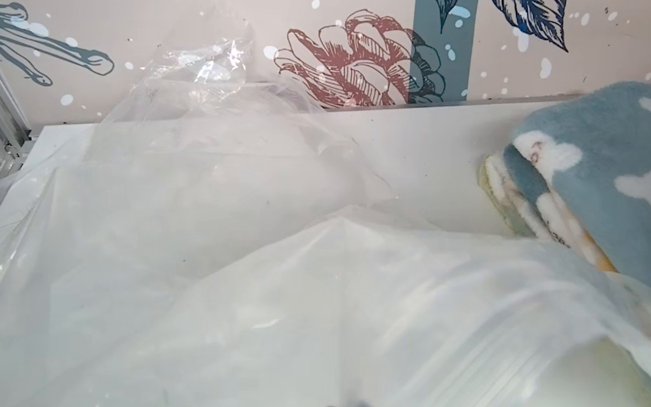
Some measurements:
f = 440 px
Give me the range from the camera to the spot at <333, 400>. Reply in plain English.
The depth of the spot at <333, 400> is 332 millimetres.
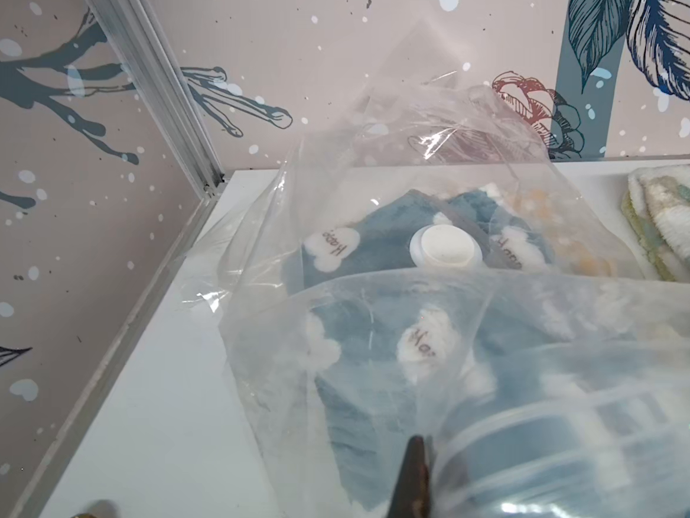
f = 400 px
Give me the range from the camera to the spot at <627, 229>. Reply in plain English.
The depth of the spot at <627, 229> is 427 millimetres.
